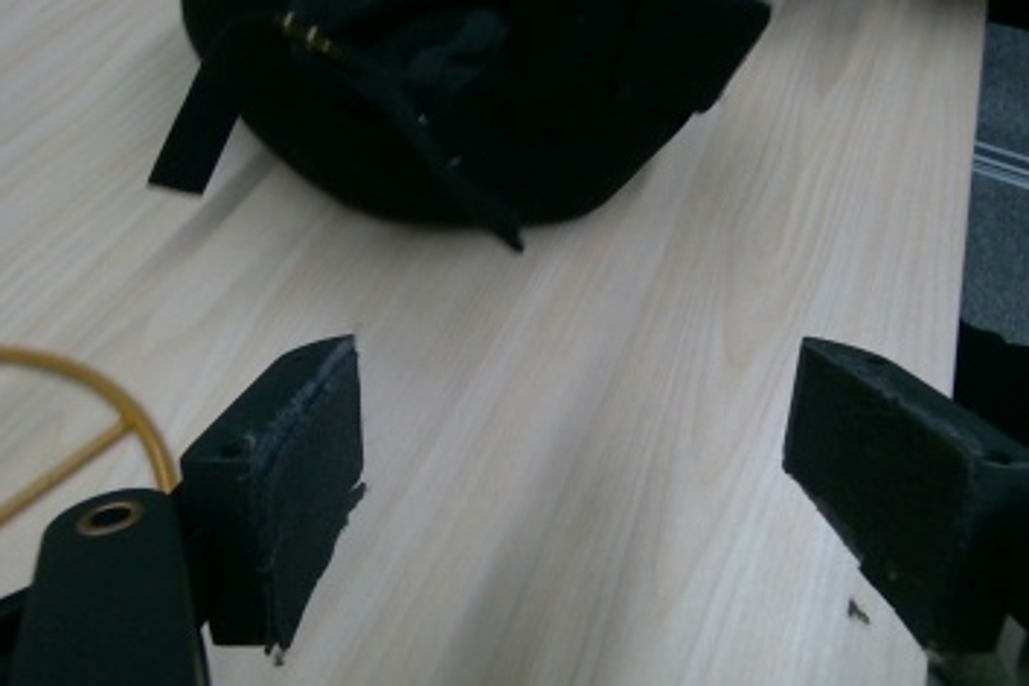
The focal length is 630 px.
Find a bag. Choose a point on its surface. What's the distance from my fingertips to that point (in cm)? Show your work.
Where the fingertips would meet: pixel (574, 379), depth ~ 11.4 cm
Bag: pixel (475, 106), depth ~ 22.3 cm
Forward = object depth - fingertip depth = 22.3 - 11.4 = 10.9 cm
Right of the fingertips ~ -2.6 cm
Down from the fingertips ~ -8.9 cm
Straight-line distance = sqrt(forward**2 + right**2 + down**2) = sqrt(10.9**2 + (-2.6)**2 + (-8.9)**2) = 14.3 cm
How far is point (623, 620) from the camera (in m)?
0.171
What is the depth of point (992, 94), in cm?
135.4
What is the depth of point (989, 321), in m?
1.048
